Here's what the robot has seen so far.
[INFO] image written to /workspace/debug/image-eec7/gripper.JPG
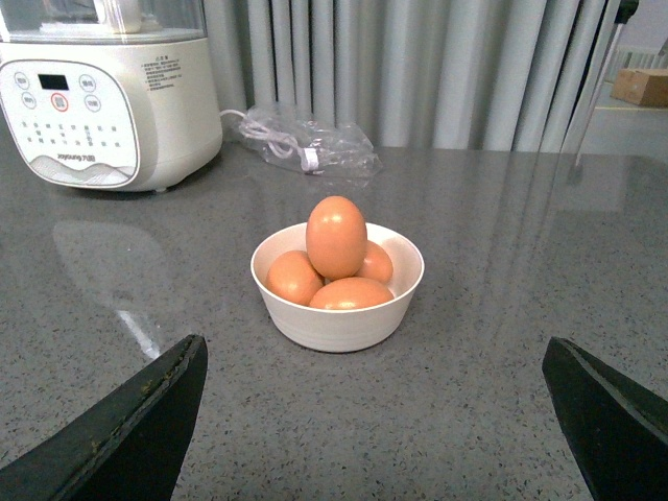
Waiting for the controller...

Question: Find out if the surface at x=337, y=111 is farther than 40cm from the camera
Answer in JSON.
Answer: {"value": true}

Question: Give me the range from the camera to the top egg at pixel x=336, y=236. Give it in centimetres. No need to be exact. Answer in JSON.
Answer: {"value_cm": 27}

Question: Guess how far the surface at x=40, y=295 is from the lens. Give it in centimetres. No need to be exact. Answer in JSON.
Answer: {"value_cm": 33}

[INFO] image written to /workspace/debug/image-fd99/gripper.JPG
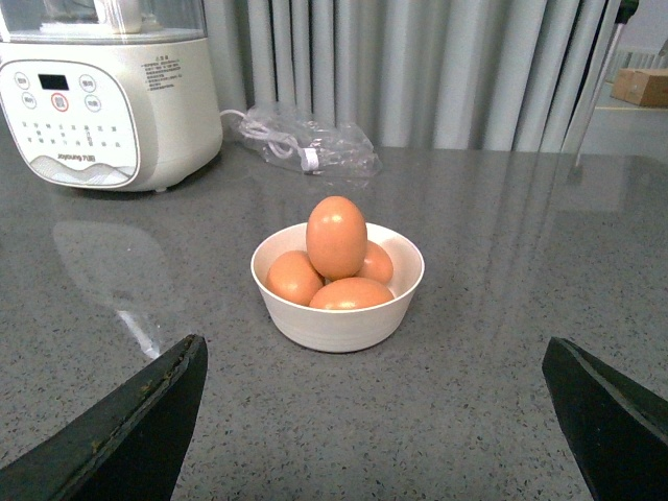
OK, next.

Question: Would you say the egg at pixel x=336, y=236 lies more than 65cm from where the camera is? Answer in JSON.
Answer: {"value": false}

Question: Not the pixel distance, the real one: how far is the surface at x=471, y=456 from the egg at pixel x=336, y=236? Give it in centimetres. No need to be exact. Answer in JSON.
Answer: {"value_cm": 15}

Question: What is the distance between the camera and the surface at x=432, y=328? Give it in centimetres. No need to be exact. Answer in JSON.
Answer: {"value_cm": 30}

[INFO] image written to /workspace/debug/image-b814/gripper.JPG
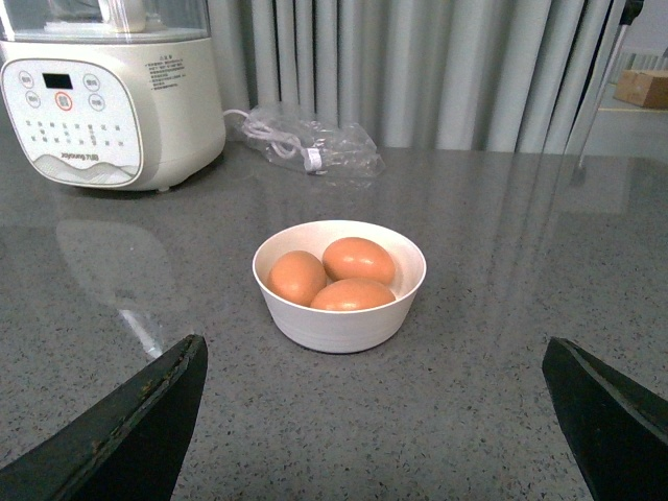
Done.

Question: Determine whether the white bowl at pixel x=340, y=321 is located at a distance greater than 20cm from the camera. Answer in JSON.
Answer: {"value": true}

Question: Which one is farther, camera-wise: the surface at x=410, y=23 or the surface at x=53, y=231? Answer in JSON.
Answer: {"value": "surface at x=410, y=23"}

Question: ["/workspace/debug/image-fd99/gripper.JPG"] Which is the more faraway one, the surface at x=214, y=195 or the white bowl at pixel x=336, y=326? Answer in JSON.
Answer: {"value": "surface at x=214, y=195"}

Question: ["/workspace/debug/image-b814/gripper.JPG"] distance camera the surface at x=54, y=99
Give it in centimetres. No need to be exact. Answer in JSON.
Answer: {"value_cm": 42}

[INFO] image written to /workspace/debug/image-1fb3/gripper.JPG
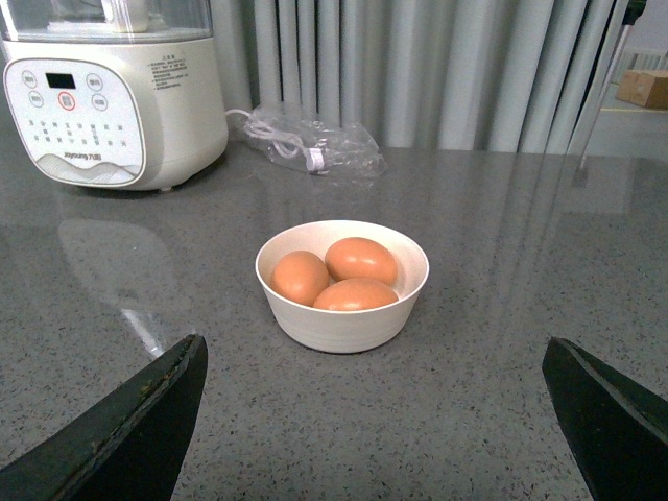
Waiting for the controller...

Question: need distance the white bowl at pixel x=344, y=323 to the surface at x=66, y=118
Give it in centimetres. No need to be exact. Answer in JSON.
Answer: {"value_cm": 39}

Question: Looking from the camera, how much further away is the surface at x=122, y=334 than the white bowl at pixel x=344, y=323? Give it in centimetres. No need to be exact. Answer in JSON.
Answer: {"value_cm": 5}

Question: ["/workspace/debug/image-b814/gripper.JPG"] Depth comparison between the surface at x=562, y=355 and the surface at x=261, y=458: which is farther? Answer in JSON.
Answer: {"value": "surface at x=261, y=458"}

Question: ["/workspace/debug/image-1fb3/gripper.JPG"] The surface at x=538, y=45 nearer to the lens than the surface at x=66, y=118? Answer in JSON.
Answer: {"value": false}

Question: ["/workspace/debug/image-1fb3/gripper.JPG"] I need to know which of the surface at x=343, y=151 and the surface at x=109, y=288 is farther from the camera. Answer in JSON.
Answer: {"value": "surface at x=343, y=151"}

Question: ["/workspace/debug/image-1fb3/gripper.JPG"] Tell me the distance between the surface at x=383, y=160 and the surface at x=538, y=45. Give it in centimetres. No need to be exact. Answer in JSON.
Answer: {"value_cm": 29}

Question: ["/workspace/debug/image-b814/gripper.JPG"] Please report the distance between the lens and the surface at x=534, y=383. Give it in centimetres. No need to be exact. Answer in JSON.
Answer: {"value_cm": 25}

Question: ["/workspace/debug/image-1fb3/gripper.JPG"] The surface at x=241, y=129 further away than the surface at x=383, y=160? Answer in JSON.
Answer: {"value": true}

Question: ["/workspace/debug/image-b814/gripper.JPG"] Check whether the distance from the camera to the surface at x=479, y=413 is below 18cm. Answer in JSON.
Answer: {"value": false}

